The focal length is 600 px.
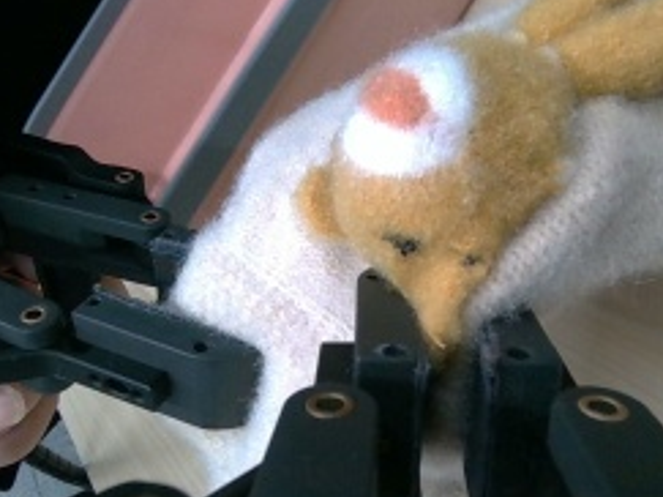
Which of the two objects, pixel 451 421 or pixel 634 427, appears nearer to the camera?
pixel 634 427

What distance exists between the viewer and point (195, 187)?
0.776ft

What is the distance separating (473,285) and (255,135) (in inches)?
6.81

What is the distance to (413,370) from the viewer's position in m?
0.07

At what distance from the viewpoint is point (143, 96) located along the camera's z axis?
40.0 centimetres

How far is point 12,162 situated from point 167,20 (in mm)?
245

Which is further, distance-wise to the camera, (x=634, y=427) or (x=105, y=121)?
(x=105, y=121)

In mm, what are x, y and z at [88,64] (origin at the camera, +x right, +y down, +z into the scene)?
(-148, -113, 377)

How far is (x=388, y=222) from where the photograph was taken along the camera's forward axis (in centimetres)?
8.7

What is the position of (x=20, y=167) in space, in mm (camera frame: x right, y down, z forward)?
(-91, -24, 181)

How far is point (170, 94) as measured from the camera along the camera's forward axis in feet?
1.34

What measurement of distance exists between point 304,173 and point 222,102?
0.14m

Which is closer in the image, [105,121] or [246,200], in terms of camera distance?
[246,200]

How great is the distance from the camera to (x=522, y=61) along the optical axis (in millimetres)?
85

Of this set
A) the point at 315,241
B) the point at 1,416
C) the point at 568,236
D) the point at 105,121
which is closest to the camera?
the point at 568,236

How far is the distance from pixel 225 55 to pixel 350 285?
352 millimetres

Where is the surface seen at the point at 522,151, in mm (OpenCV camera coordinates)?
(27, -14, 83)

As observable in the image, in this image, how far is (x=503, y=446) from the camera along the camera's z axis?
73 millimetres

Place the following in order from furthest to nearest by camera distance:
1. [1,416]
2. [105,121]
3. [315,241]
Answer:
[105,121] > [1,416] > [315,241]

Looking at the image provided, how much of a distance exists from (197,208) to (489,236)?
0.17 metres

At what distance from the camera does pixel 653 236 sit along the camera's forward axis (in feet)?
0.29

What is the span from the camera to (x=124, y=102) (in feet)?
1.29
